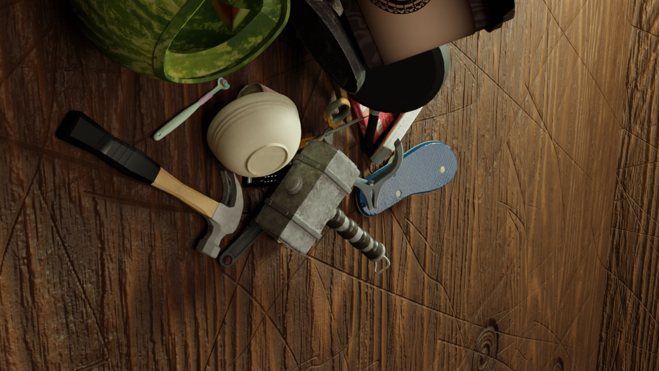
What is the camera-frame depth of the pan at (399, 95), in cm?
114.3
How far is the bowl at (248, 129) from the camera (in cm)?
94.7
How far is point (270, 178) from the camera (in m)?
1.076
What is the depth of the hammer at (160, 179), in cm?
88.7
